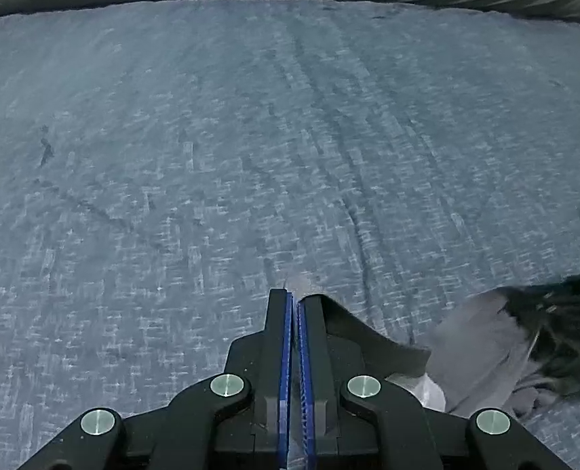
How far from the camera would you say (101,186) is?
1.303 ft

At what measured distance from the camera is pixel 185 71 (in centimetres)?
55.0

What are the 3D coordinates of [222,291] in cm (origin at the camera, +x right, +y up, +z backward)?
(-5.6, -4.7, -34.1)

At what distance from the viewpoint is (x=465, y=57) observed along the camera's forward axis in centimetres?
67.5

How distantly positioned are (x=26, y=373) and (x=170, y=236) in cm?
17.9

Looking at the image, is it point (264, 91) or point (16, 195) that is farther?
point (264, 91)

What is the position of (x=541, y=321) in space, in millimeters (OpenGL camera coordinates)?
(211, -78, -303)

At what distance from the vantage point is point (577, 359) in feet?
0.942

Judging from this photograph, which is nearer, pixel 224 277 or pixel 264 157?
pixel 224 277

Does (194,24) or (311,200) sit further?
(194,24)

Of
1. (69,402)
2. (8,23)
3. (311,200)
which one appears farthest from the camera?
(8,23)

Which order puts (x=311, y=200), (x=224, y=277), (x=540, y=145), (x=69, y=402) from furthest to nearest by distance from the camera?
(x=540, y=145) > (x=311, y=200) > (x=224, y=277) > (x=69, y=402)

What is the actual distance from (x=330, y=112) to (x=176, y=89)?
20.7 cm

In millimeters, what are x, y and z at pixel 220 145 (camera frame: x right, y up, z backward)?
(-78, 100, -455)

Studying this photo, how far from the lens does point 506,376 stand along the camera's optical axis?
28.5cm

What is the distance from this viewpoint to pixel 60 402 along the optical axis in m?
0.258

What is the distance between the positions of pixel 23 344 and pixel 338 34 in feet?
2.213

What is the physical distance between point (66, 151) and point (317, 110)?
0.314m

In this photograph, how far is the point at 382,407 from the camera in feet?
0.249

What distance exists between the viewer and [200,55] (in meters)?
0.581

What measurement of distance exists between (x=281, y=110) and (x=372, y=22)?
1.257 ft

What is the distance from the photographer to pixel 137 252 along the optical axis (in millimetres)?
353
